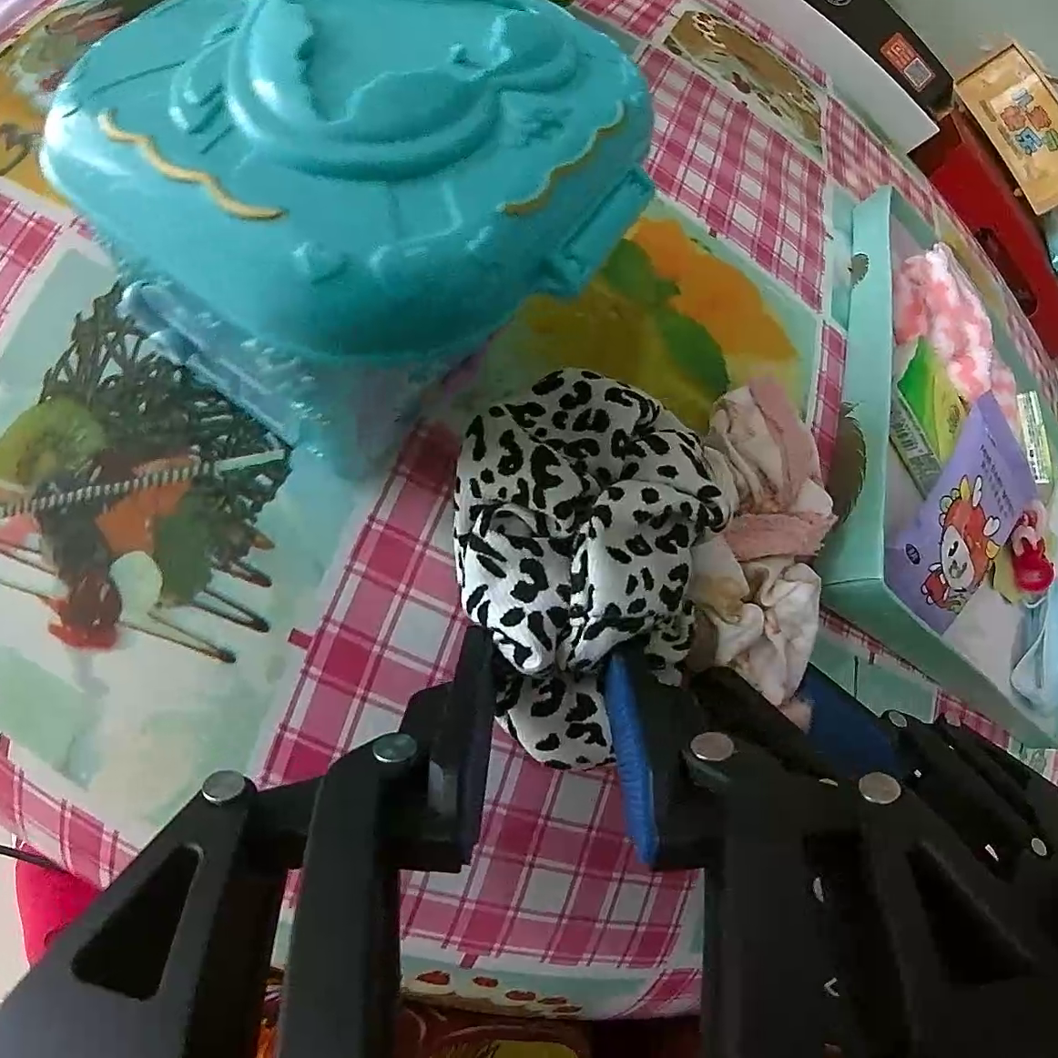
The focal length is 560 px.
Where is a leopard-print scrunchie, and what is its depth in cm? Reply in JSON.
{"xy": [589, 496], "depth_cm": 11.3}
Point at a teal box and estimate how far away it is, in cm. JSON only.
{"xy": [888, 229], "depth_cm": 20.0}
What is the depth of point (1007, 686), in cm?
22.6
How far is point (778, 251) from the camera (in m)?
0.206
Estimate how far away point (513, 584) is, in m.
0.110
